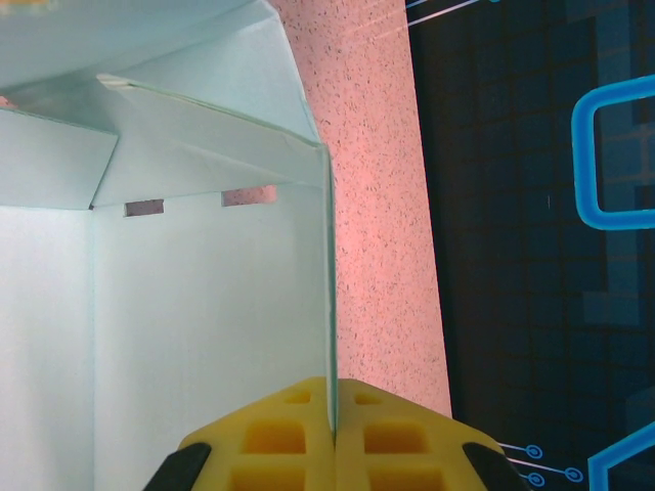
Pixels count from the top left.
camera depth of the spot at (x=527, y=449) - 19 inches
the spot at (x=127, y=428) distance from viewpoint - 6 inches
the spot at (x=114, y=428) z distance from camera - 6 inches
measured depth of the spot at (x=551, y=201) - 16 inches
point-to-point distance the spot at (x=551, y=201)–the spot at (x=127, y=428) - 16 inches
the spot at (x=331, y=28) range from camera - 12 inches
